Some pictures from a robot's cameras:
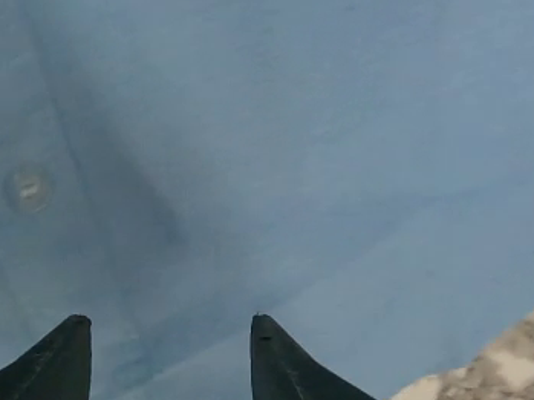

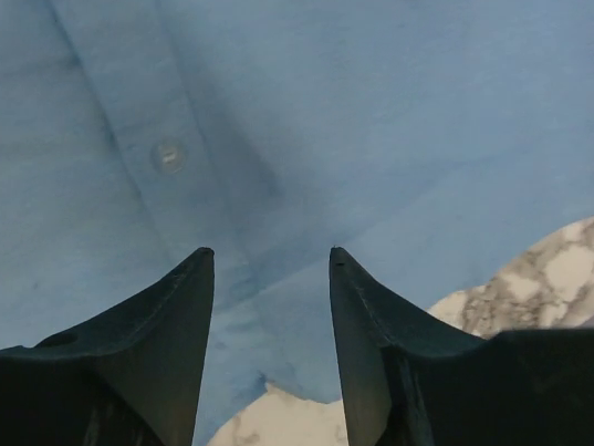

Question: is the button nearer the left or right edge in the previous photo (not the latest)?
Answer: Left.

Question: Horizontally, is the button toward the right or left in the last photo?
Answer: Left.

